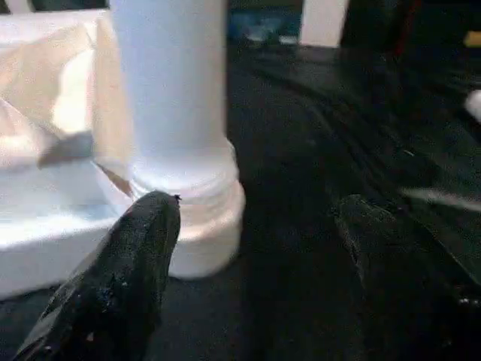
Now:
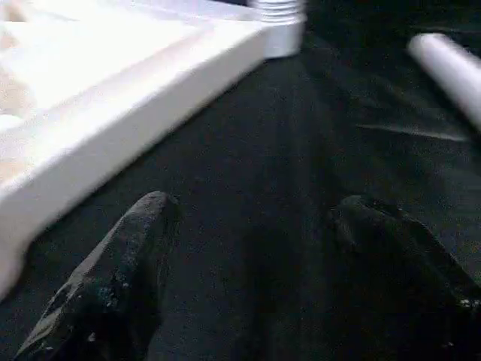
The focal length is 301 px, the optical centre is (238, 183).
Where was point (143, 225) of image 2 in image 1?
on the gripper
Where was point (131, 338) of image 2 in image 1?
on the gripper
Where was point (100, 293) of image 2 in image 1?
on the gripper
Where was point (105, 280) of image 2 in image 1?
on the gripper
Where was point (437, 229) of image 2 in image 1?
out of view
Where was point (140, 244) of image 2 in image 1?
on the gripper
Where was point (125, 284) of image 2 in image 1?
on the gripper
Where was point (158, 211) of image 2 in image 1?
on the gripper
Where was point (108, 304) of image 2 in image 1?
on the gripper
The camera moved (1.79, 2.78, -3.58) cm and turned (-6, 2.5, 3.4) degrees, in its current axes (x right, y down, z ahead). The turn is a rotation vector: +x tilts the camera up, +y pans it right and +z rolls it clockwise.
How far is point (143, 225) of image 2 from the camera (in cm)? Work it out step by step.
Same point in image 1: it moves with the camera, so can't triangulate
Depth ≈ 7.1 cm
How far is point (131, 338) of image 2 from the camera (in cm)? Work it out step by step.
Same point in image 1: it moves with the camera, so can't triangulate
Depth ≈ 5.9 cm
